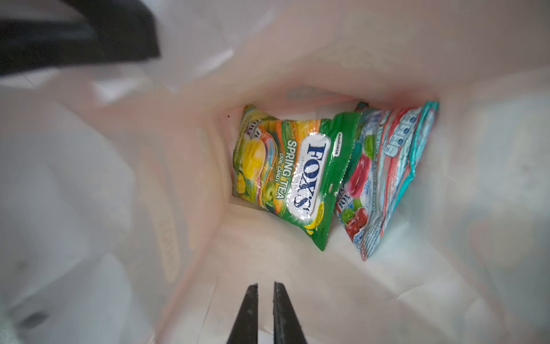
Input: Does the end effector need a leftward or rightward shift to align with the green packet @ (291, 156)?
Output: right
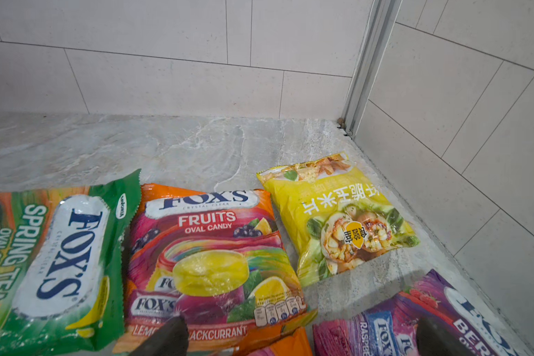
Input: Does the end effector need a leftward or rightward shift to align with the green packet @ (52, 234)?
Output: left
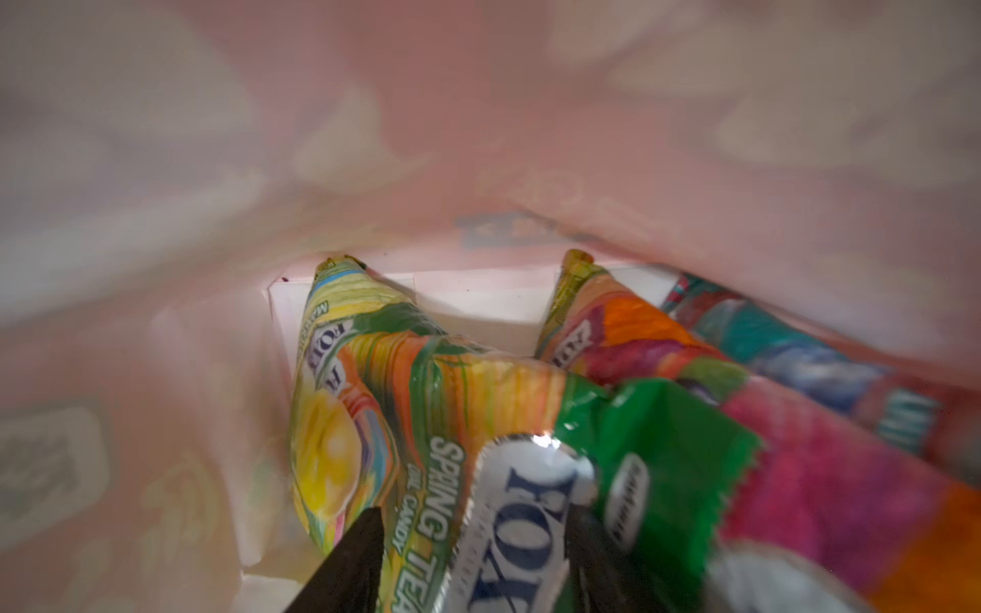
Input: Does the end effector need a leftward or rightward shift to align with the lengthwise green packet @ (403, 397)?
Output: left
